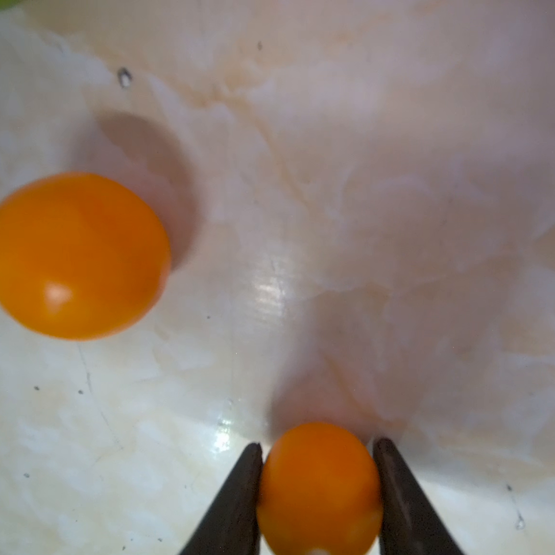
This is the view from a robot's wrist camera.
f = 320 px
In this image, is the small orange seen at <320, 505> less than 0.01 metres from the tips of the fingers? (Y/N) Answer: N.
